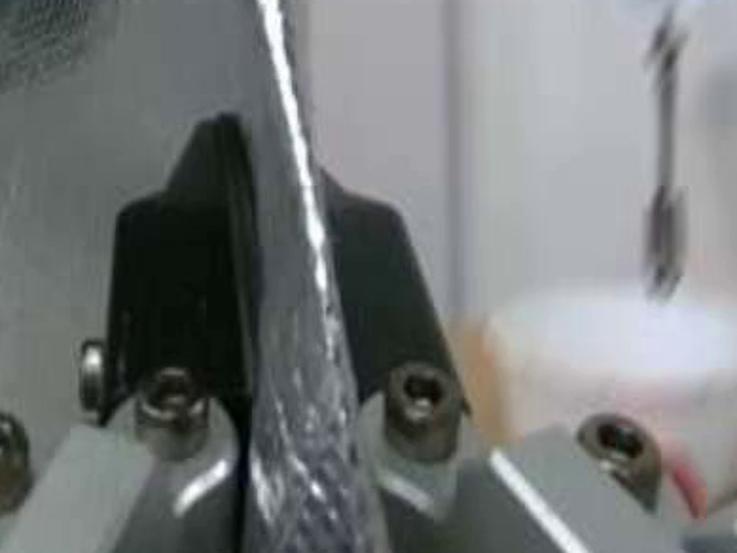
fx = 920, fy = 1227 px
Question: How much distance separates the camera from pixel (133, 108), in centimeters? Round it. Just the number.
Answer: 17

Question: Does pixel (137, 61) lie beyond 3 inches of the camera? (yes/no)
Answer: Yes.

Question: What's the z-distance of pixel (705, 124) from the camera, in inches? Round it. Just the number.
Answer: 44

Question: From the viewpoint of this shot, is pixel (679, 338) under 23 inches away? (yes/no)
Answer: No.

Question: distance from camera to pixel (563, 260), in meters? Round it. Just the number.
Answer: 1.36

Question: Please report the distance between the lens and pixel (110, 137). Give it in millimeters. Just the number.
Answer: 171

